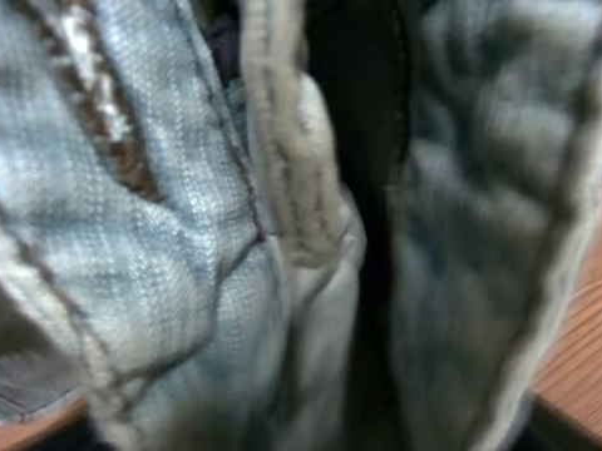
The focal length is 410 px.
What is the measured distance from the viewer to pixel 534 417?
6.2 centimetres

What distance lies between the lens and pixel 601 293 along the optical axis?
43.2 centimetres

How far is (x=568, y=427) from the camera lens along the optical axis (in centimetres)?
5.7

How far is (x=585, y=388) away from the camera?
1.286 feet

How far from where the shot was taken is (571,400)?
0.388m

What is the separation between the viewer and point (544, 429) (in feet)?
0.194

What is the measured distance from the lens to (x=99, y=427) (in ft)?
0.201
